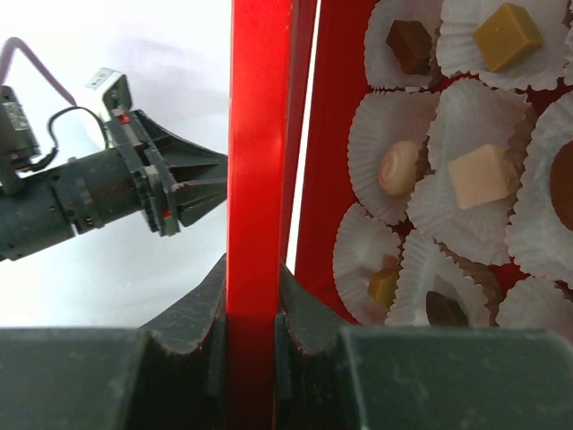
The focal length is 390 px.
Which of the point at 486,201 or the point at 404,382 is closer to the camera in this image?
the point at 404,382

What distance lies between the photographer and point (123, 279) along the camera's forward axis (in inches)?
23.54

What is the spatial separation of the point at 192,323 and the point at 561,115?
0.19 meters

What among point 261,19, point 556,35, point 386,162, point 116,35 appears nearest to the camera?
point 261,19

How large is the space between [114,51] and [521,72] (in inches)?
15.53

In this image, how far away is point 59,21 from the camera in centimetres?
38.4

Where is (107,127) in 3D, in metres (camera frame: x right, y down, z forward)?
(-0.146, -0.071, 0.307)

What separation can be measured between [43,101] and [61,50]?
61 mm

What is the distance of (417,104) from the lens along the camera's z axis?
10.28 inches

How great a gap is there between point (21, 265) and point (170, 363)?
603 mm

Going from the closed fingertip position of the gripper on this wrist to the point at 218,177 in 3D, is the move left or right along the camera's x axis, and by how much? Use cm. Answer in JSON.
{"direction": "left", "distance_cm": 4.4}

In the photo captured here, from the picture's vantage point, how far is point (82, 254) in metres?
0.55

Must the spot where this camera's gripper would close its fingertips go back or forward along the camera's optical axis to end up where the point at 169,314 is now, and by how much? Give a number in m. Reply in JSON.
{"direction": "back", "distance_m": 0.063}

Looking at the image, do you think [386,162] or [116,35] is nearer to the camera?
[386,162]

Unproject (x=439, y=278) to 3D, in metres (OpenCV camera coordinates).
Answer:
(0.092, 0.038, 0.243)

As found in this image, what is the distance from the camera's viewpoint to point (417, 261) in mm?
258

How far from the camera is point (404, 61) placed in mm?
261

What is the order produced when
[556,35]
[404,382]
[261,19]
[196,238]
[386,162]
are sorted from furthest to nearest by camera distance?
[196,238] → [386,162] → [556,35] → [261,19] → [404,382]

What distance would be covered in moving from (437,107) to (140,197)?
22.0cm

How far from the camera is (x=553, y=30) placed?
188 millimetres

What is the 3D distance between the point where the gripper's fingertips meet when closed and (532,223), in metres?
0.14

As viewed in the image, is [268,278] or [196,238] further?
[196,238]

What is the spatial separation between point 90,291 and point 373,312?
1.560 ft

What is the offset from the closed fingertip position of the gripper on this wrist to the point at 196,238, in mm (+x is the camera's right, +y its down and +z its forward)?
(-130, 20, 463)

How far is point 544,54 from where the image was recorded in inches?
7.51

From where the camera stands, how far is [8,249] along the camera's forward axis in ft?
0.87

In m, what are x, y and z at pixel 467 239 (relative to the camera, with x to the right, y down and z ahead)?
(0.101, 0.014, 0.223)
